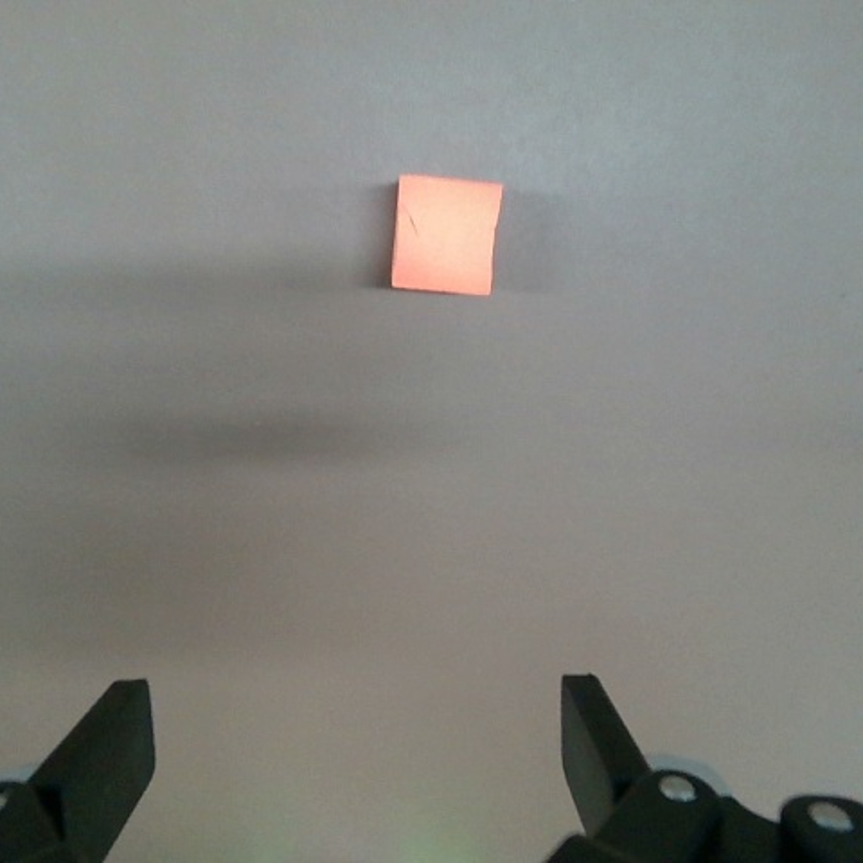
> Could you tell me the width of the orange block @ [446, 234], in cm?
around 6.0 centimetres
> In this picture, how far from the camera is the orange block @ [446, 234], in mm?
around 413 millimetres
